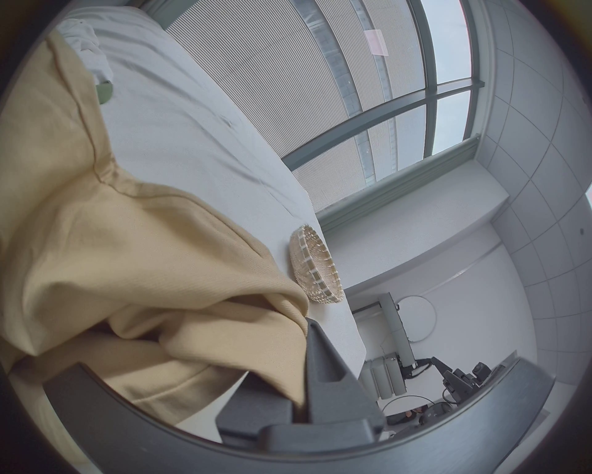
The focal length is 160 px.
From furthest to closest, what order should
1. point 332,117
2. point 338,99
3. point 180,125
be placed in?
1. point 332,117
2. point 338,99
3. point 180,125

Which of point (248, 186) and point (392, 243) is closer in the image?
point (248, 186)

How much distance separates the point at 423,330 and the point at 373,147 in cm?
251.8

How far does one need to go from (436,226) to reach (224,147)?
2160mm

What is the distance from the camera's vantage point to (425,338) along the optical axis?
5.500 feet

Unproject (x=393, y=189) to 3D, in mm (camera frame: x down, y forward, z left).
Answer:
(-556, 1660, -1150)

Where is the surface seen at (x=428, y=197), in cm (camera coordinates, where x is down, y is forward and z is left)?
(-50.0, 162.9, -167.9)

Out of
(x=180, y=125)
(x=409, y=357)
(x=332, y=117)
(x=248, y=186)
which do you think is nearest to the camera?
(x=180, y=125)

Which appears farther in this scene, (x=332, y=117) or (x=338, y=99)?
(x=332, y=117)

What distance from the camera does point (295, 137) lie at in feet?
3.927

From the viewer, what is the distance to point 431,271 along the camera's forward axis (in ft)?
6.275

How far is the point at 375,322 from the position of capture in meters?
2.061

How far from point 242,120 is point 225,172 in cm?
60.3

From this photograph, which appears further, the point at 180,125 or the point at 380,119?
the point at 380,119

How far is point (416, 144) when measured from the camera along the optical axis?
1.350 m

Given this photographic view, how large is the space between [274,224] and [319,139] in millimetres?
1094

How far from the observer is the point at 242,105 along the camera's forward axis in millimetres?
866

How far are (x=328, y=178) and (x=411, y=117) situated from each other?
1.048 metres

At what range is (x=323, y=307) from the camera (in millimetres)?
506

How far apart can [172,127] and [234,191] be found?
0.667 feet

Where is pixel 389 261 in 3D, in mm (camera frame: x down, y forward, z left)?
(282, 1640, -1070)

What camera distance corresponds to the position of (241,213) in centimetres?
35.4

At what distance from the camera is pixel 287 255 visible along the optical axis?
46.3 centimetres
